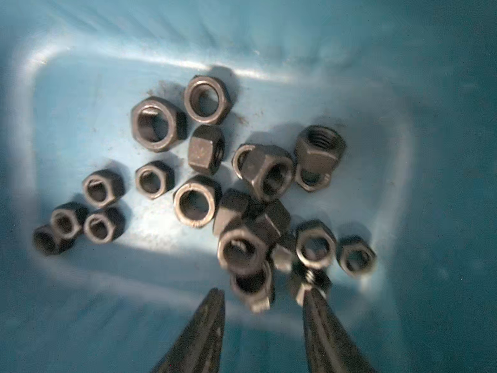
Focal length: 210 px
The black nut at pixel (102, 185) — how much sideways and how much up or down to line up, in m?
0.093 m to the left / 0.031 m up
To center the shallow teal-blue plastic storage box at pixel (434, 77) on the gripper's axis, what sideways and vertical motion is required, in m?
0.064 m to the right / 0.085 m up
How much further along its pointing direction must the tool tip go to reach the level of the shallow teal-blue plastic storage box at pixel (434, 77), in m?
0.025 m
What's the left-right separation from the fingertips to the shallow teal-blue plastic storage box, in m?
0.064 m to the right
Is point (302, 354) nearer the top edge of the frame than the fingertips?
no
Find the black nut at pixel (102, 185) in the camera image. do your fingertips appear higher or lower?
lower
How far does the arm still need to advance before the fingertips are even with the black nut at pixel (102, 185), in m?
0.047 m
